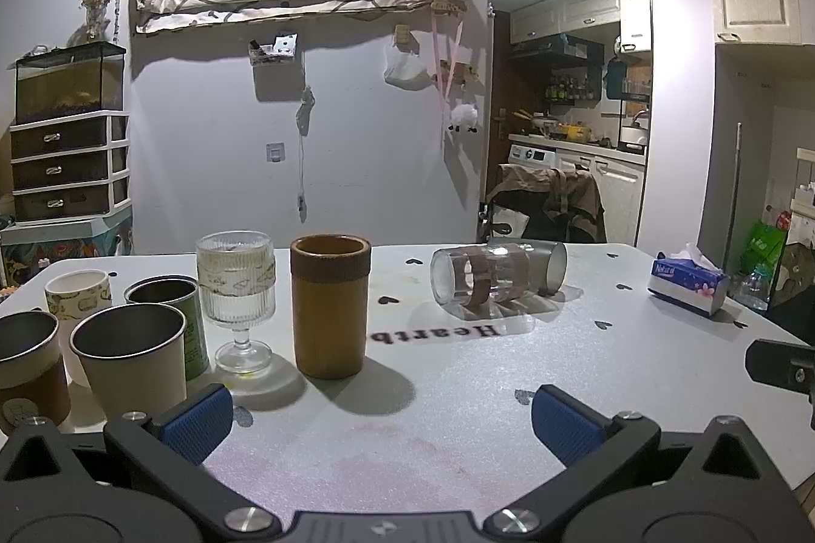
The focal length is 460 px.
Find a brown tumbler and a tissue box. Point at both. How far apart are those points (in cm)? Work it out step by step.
Brown tumbler: pixel (330, 265), depth ≈ 37.5 cm
Tissue box: pixel (681, 281), depth ≈ 57.3 cm
Gap in the image plane ≈ 49.0 cm
Depth gap = 57.3 − 37.5 = 19.8 cm
Straight-line distance = √(gap in the image plane² + depth gap²) = √(49.0² + 19.8²) = 52.8 cm
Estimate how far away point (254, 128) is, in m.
1.251
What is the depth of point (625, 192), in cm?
209.5
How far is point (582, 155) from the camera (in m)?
2.471
